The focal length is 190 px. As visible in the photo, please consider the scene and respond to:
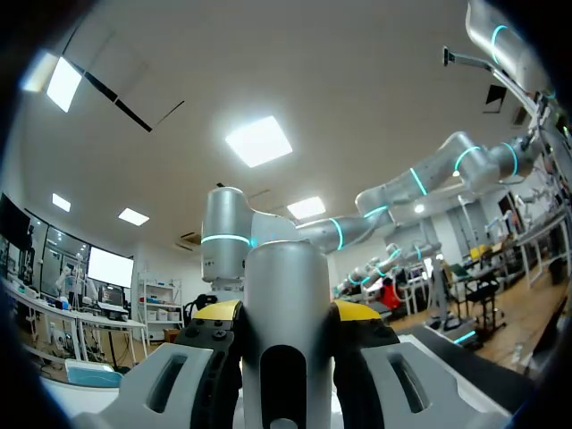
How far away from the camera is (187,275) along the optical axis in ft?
15.599

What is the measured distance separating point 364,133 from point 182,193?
2.721m

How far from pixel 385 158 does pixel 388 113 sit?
0.846 m

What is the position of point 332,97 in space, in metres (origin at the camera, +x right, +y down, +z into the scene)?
(0.420, -1.252, 1.591)

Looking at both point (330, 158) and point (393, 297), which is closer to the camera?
point (330, 158)

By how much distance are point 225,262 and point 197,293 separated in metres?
5.637

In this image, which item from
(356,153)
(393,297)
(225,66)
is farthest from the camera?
(393,297)

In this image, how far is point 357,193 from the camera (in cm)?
326.6

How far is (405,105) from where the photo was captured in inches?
63.11

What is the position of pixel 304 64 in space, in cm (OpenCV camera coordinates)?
(12.0, -137.4, 123.6)

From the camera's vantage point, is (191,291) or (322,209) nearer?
(322,209)

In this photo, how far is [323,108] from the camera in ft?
5.602

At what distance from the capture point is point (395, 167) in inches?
104.78

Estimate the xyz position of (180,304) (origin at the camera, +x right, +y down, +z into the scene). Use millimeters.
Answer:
(-2919, 2213, 4082)

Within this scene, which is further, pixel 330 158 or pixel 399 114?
pixel 330 158

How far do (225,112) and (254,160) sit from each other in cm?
73.1

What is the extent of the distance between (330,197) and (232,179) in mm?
1700

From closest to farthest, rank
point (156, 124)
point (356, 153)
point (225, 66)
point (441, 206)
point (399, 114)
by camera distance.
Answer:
point (225, 66)
point (156, 124)
point (399, 114)
point (356, 153)
point (441, 206)

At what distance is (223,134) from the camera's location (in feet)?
6.000

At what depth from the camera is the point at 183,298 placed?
14.315 feet

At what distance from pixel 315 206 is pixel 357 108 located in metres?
2.033

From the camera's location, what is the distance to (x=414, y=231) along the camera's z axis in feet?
14.865

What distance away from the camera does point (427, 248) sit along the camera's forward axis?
1.549m
